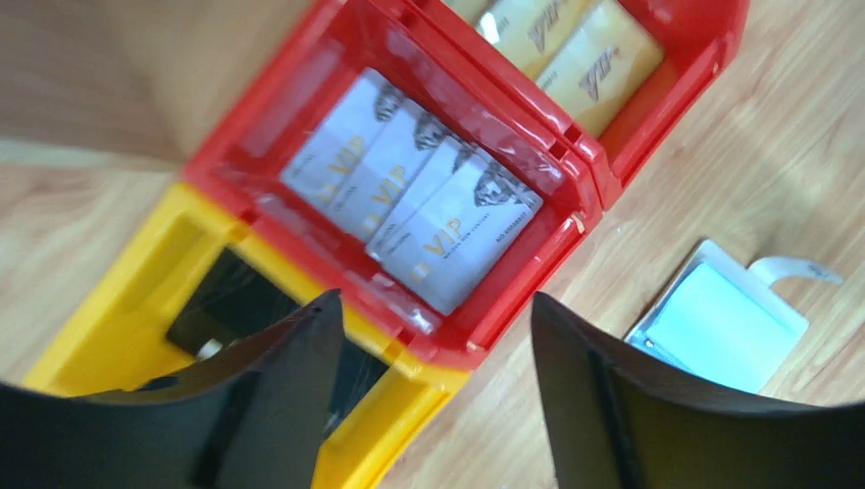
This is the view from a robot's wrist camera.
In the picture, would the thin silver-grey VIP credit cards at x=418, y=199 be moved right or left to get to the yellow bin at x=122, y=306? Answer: Left.
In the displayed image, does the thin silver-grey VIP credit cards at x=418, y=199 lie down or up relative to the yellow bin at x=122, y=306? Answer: Up.
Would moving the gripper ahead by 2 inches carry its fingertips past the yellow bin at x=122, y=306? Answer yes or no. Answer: Yes.
